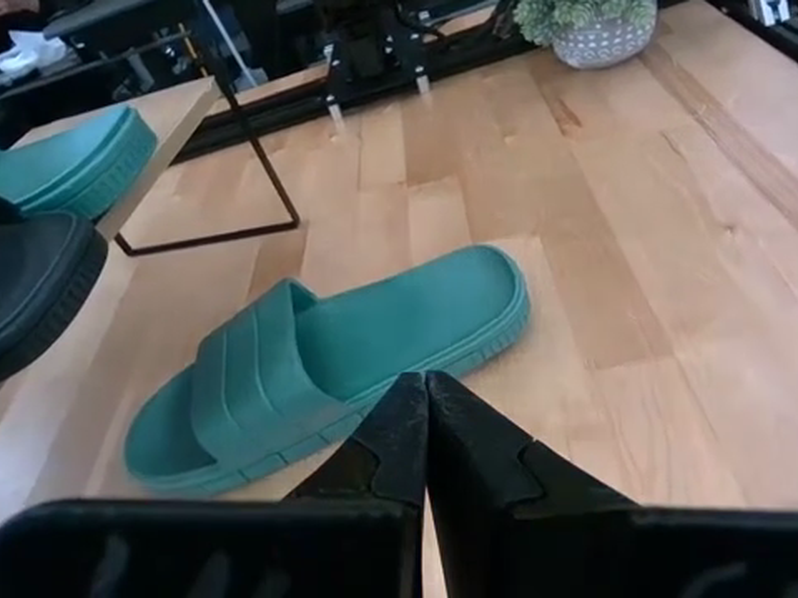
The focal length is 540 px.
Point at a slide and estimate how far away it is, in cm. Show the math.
Pixel: (323, 356)
Opposite edges: (125, 459), (509, 256)
Size in pixels = √((509 - 125)² + (459 - 256)²) = 434 px
True size ≈ 27.2 cm
Depth = focal length × true size / size in pixels = 540 × 27.2 / 434 = 33.8 cm
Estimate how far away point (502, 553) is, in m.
0.058
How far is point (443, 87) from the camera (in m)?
0.624
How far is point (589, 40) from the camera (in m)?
0.503
